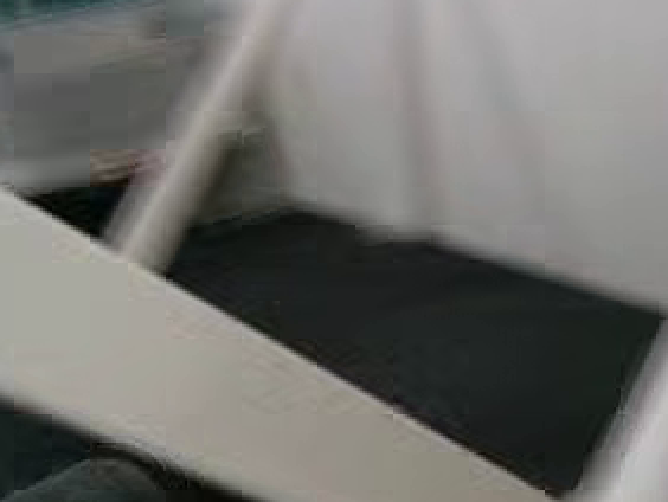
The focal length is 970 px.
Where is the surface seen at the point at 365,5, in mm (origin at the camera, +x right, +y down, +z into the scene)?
(29, -206, 857)

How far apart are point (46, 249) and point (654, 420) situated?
24.8 cm

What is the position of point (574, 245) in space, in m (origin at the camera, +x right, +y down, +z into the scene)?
(0.186, -0.004, 0.741)

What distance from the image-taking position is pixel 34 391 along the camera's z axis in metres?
0.205

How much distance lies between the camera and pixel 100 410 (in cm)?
21.1

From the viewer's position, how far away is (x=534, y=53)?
2.358 feet

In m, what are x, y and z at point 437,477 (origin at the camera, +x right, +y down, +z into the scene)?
(0.028, 0.060, 0.252)

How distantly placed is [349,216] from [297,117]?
11.1cm

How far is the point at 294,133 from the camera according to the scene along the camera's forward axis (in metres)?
0.993

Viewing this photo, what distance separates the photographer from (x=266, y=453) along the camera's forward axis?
227 mm

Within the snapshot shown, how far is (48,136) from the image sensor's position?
1.018 meters

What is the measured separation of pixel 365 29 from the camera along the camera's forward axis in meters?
0.865

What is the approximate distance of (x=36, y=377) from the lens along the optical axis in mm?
206

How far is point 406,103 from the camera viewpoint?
33.47 inches
